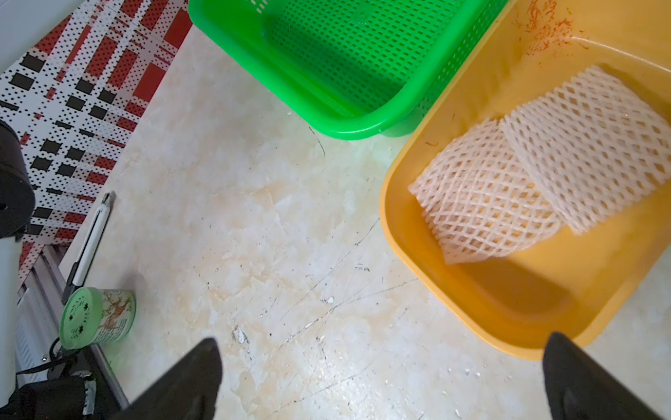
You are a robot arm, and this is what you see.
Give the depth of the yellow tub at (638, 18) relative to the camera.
Approximately 20.1 centimetres.
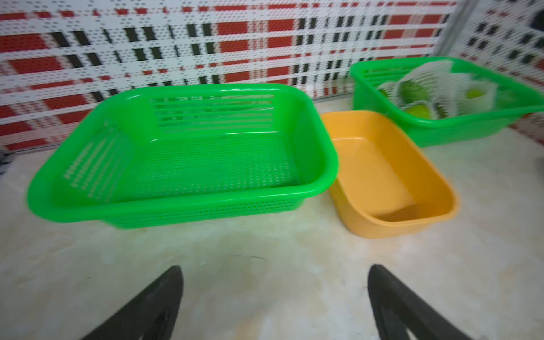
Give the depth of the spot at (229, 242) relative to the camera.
Approximately 28.0 centimetres.
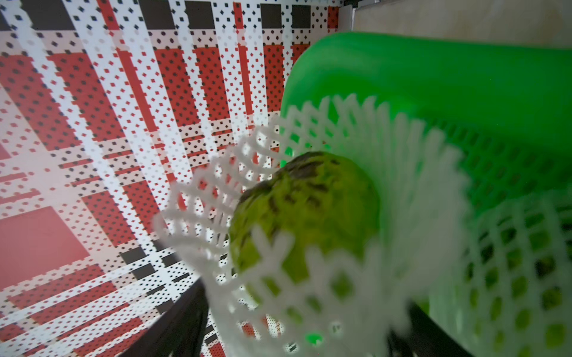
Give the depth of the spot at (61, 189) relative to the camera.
Approximately 19.2 centimetres.
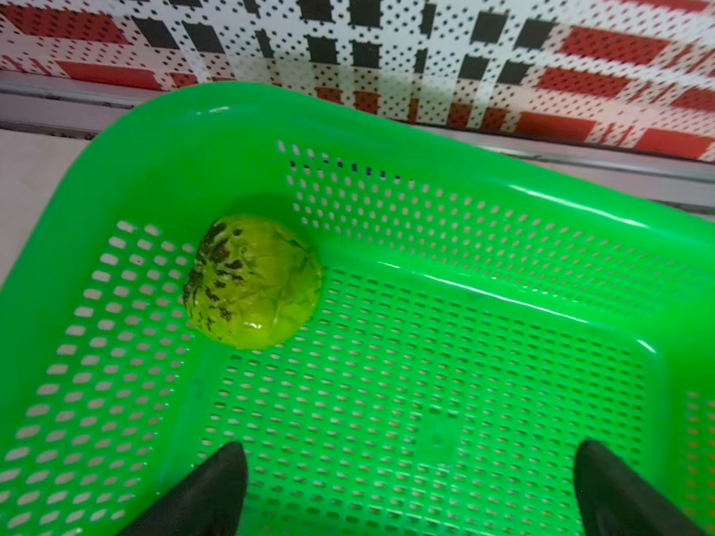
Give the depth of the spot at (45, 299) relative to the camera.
Approximately 14.6 centimetres.
